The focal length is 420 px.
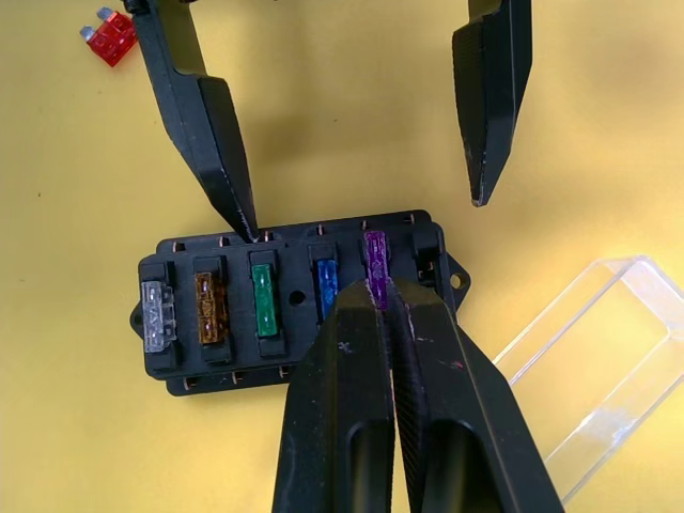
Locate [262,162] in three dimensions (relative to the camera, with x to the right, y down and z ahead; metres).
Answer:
(-0.029, -0.032, 0.149)

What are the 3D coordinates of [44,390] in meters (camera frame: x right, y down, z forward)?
(-0.098, 0.045, 0.136)

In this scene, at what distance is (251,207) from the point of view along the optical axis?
0.130 m

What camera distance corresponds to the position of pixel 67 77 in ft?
0.487

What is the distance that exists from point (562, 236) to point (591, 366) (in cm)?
4.6

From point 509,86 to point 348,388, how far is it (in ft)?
0.306

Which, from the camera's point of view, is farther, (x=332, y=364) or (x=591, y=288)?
(x=591, y=288)

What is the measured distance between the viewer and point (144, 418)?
0.137m

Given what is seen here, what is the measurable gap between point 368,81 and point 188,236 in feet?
0.281

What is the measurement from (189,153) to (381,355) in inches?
3.06

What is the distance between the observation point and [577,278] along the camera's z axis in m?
0.149

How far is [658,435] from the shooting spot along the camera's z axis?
14.2cm

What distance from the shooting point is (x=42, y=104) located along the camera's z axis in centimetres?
14.7

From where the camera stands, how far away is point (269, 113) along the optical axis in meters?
0.151

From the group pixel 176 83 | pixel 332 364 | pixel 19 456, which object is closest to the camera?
pixel 332 364

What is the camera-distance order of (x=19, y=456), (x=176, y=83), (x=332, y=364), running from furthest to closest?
1. (x=19, y=456)
2. (x=176, y=83)
3. (x=332, y=364)

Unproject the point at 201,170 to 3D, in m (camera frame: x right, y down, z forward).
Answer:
(-0.038, -0.023, 0.114)

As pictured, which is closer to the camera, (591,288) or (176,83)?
(176,83)

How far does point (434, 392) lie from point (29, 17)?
18.8cm

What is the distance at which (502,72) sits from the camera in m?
0.110

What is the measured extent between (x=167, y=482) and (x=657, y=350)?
174mm

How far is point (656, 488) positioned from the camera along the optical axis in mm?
139
